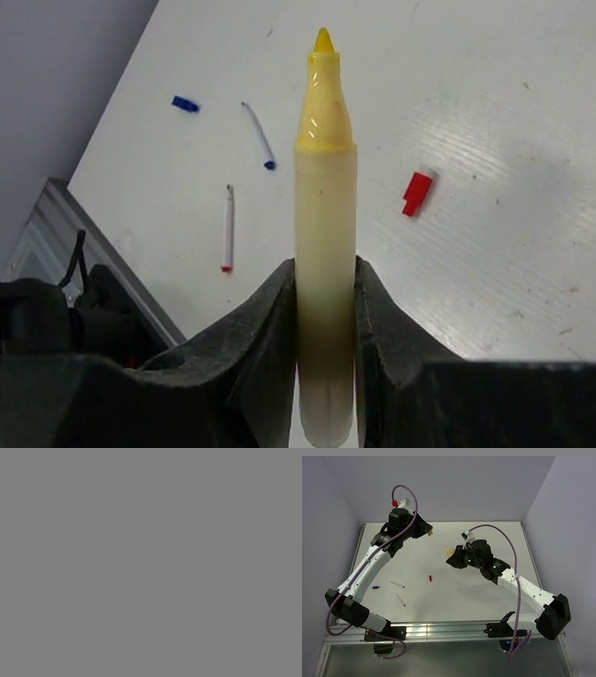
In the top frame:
Q1. What's the distance to the pale yellow marker seen at 324,164 from the camera position?
1: 10.5 centimetres
2: 5.0 centimetres
A1. 1

Q2. Looking at this photo, is pixel 318,218 or pixel 49,293 farther from where the picture was taken?
1: pixel 49,293
2: pixel 318,218
A2. 1

Q3. the depth at pixel 266,168?
1: 48.0 centimetres
2: 75.9 centimetres
3: 189.3 centimetres
4: 119.9 centimetres
A3. 1

Q4. Compute the depth of pixel 250,116 in camera coordinates.
1: 51.1 centimetres
2: 99.6 centimetres
A4. 1

Q5. Pixel 250,240 vs pixel 417,139: how much deeper into the scene is the first?
1: 9.5 centimetres
2: 3.8 centimetres
3: 6.0 centimetres
A5. 1

